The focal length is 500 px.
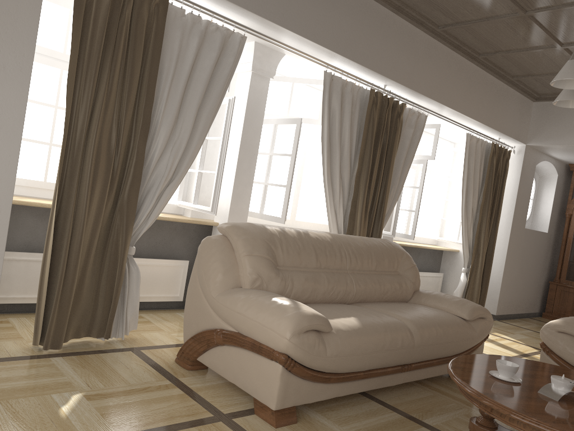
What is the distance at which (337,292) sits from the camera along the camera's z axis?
3.28 metres

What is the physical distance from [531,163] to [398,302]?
390 cm

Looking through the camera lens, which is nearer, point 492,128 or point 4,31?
point 4,31

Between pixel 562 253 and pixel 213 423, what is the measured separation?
6620 millimetres

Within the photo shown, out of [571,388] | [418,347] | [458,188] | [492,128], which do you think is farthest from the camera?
[458,188]

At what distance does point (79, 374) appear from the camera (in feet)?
8.57

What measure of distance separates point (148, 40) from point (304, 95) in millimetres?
2368

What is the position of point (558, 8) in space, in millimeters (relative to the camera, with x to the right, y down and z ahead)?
(2096, -1597, 3844)

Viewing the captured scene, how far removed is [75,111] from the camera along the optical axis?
285 cm

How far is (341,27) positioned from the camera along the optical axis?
396cm

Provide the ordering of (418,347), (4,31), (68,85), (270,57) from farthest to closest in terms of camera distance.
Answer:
(270,57)
(418,347)
(68,85)
(4,31)

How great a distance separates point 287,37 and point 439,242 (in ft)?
14.5

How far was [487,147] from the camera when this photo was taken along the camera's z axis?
20.1ft

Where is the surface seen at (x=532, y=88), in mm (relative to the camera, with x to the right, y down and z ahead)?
(2960, -1529, 5987)

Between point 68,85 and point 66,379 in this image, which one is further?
point 68,85

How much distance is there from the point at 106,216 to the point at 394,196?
2.96 metres

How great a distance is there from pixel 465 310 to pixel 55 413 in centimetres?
270

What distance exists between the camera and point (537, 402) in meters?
2.14

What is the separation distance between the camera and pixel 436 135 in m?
5.65

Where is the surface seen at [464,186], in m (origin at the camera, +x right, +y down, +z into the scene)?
(2.10, -0.34, 5.88)

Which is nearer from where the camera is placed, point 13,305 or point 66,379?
point 66,379

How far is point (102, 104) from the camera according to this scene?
9.45 feet

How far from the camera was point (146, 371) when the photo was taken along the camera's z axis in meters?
2.79
